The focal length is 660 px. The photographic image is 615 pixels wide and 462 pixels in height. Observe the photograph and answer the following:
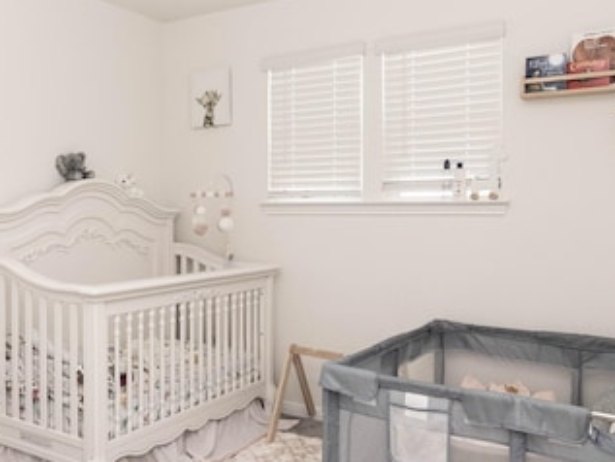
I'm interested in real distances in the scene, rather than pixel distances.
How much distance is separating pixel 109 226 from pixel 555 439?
2.27m

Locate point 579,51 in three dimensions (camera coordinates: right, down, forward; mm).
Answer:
(1072, -723, 2872)

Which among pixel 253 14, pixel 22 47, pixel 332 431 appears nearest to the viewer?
pixel 332 431

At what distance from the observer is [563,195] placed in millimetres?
2957

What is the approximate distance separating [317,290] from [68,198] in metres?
1.34

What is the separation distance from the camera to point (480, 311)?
3113 millimetres

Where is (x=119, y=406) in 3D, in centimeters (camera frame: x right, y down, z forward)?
(-73, 68, 246)

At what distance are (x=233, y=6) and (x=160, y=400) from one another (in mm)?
2179

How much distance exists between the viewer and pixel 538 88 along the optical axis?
294 cm

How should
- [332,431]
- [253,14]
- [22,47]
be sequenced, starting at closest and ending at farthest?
[332,431]
[22,47]
[253,14]

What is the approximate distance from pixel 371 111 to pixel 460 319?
3.53ft

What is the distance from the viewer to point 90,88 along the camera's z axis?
3367mm

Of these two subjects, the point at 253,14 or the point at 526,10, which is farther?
the point at 253,14

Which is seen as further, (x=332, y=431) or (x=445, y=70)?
(x=445, y=70)

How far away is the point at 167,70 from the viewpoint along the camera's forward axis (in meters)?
3.90

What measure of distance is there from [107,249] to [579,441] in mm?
2301

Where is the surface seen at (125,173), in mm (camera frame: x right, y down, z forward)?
(-1031, -323, 3600)

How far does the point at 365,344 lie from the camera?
11.0ft

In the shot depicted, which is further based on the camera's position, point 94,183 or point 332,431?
point 94,183

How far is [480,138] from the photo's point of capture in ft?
10.2

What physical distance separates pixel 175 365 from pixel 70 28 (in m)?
1.80

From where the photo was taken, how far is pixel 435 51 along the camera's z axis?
318 centimetres

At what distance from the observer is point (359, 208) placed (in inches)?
132
